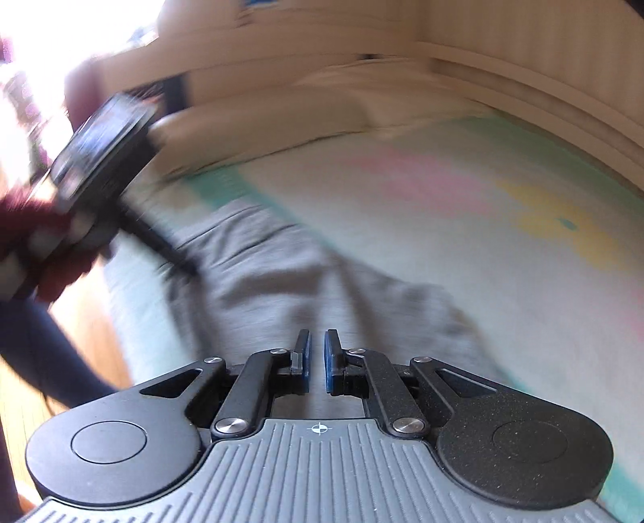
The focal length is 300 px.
> Say how far pixel column 181, row 125 is from pixel column 195, row 27. Answer in centimeters. Leave out the unit.
32.9
> Check which of pixel column 195, row 407 and pixel column 116, row 138 is farther from the camera.
pixel column 116, row 138
> How far is pixel column 195, row 407 from pixel column 387, row 97, in centimeters? Leave out the unit.
85.2
> Looking at this photo, is pixel column 461, row 175 or pixel column 238, row 295 farther from where the picture was taken?
pixel column 461, row 175
> How far does pixel column 181, row 125 lie from the point of view of this shot, in centimeters? Leave out the unit.
52.0
> I need to know if pixel column 387, row 97 is closer than 90cm to the camera. (yes/no)
Yes
> Find the distance between pixel column 195, row 27 and the camera. Answer in centimeters. Leave out the unit.
53.1
> How far is pixel column 461, row 175 to pixel column 238, row 295, in centimeters? Leave out the unit.
47.9
